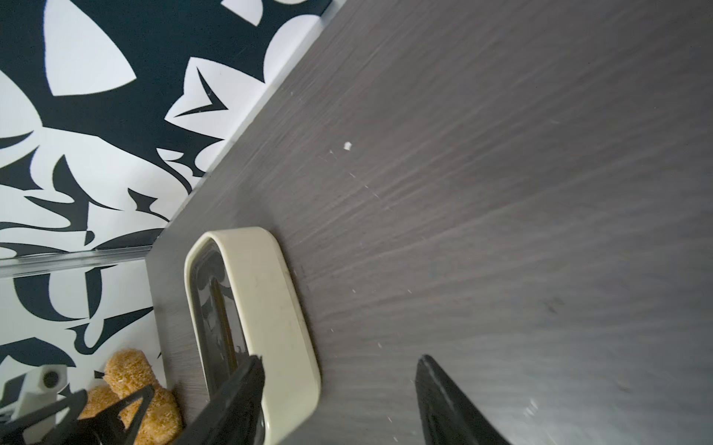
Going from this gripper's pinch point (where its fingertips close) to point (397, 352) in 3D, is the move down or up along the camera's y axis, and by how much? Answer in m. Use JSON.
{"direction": "down", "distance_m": 0.046}

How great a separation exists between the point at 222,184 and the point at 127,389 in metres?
0.47

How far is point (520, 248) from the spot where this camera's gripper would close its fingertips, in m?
0.12

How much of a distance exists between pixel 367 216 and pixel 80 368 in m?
0.79

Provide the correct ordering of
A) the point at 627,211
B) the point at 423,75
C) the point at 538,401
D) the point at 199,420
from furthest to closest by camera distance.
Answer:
the point at 423,75 → the point at 538,401 → the point at 627,211 → the point at 199,420

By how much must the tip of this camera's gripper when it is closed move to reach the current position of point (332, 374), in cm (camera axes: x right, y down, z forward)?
(-1.1, 8.9, 15.5)

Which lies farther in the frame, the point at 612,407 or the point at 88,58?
the point at 88,58

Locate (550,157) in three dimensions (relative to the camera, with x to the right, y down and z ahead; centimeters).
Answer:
(11.4, -3.4, 13.7)

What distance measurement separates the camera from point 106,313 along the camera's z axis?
0.63 m

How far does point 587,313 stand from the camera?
13.0 centimetres

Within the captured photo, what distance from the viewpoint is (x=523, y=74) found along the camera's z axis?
144 millimetres

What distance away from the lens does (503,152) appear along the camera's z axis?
151 mm

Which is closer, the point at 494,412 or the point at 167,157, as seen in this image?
the point at 494,412

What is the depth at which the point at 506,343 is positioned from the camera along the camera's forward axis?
0.503 ft

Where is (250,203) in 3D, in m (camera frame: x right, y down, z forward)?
(-0.128, -0.027, 0.346)

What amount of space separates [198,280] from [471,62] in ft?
1.05

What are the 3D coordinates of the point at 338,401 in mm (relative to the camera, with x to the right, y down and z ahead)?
(-5, 163, 247)

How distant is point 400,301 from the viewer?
199 mm

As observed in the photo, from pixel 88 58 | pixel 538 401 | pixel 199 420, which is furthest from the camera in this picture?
pixel 88 58

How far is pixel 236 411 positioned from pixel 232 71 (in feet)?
1.05

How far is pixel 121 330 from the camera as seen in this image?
0.64 m

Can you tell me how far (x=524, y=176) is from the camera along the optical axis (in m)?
0.14

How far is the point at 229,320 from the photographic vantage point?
0.24 metres

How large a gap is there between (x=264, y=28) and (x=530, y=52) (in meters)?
0.24

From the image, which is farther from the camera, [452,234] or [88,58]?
[88,58]

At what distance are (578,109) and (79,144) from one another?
49.1 centimetres

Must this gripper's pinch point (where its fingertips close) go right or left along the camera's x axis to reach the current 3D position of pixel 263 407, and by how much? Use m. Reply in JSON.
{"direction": "left", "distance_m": 0.064}
